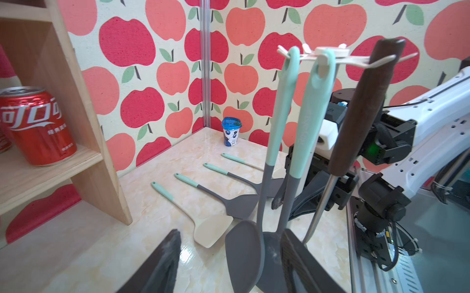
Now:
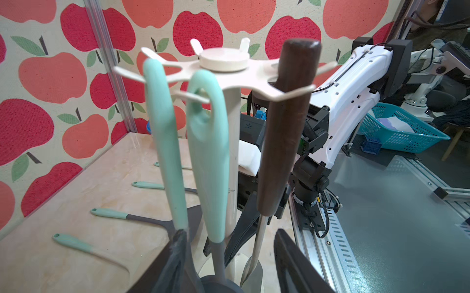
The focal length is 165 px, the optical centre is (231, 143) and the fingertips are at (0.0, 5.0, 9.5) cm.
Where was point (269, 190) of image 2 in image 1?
[344, 149]
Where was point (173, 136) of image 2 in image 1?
[292, 92]
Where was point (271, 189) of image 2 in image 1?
[346, 148]
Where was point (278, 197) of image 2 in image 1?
[348, 159]
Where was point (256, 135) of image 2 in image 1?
[337, 116]
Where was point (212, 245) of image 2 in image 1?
[290, 182]
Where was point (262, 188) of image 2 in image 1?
[338, 147]
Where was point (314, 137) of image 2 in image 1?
[393, 145]
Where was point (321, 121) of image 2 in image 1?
[404, 134]
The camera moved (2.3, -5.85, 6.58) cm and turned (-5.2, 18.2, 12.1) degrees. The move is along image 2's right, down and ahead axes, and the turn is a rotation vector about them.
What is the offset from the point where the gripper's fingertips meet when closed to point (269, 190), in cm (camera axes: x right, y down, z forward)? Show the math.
Match in image 1: (344, 149)
Lens distortion: small
Without the rotation = (344, 149) rotated by (5.2, -18.2, -12.1) degrees = (277, 119)
Shift in y = 119 − 190 = -71 px
Pixels from centre = 119 − 143 = -24 px
Depth = (focal length × move down − pixels from centre × move ahead) / shift = (165 × (-5.85) − (-24) × 6.58) / (-71) = (-965.25 − (-157.92)) / (-71) = -807.33 / (-71) = 11.4 cm
Right of the camera = (x − centre x) × depth / focal length = (269 − 231) × 11.4 / 165 = 2.6 cm
Down from the camera = (y − centre y) × depth / focal length = (190 − 143) × 11.4 / 165 = 3.2 cm
From the fingertips = (right, down, depth) − fingertips = (2.6, 3.2, 11.4) − (0.0, 5.0, 9.5) = (2.6, -1.8, 1.9) cm
Is that point where the fingertips would close? no
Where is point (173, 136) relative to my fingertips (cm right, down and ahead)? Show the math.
Match in image 1: (292, 92)
Lens distortion: small, but non-square pixels can throw off triangulation
Depth ≈ 8.1 cm
Right of the camera = (x − centre x) × depth / focal length = (173 − 231) × 8.1 / 165 = -2.8 cm
Down from the camera = (y − centre y) × depth / focal length = (136 − 143) × 8.1 / 165 = -0.3 cm
From the fingertips = (right, down, depth) − fingertips = (-2.8, -0.3, 8.1) − (0.0, 5.0, 9.5) = (-2.8, -5.3, -1.4) cm
Is that point where the fingertips would close? no
